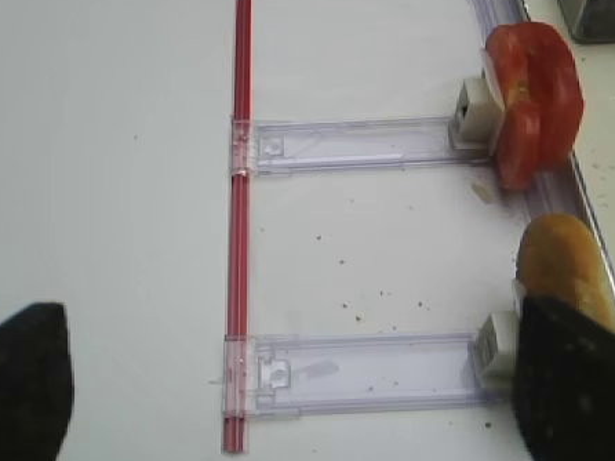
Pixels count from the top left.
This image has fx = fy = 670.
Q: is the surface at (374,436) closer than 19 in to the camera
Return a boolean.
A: True
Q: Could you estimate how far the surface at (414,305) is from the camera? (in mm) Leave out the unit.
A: 355
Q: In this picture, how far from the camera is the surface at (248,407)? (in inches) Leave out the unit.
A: 13.0
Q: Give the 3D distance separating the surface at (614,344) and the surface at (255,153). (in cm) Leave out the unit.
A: 32.1
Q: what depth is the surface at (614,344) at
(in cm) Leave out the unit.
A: 10.0
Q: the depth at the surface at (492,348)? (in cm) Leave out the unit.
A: 30.4
